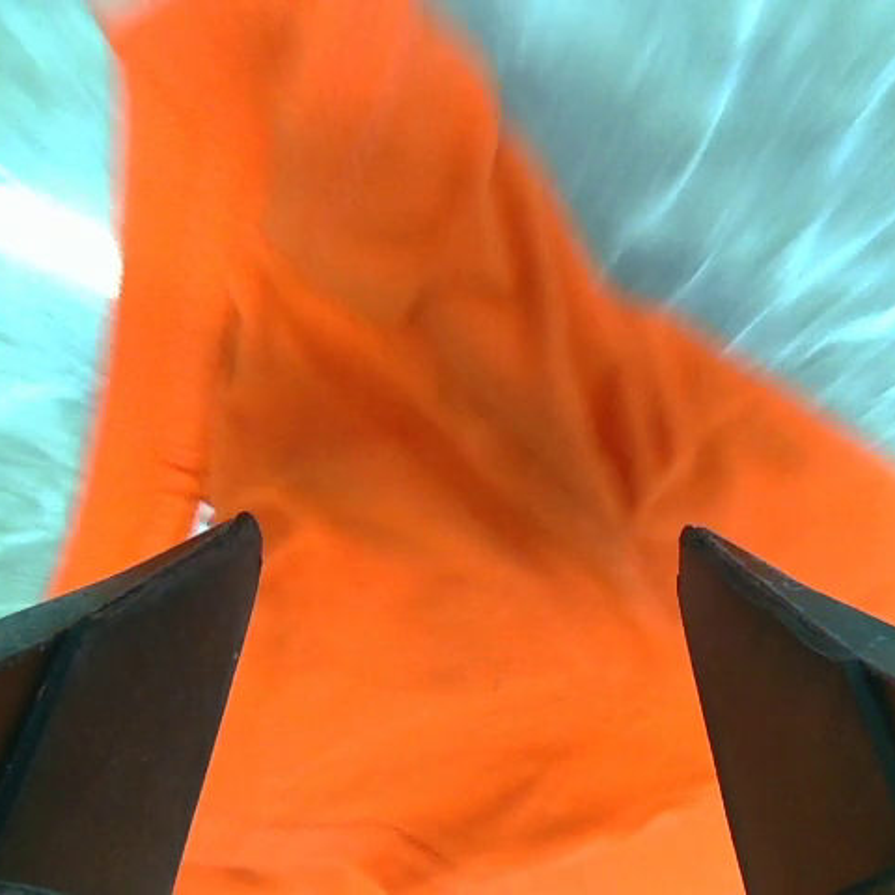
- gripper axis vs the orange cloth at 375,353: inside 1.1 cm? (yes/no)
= no
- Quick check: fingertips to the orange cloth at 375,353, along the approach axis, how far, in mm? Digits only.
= 42
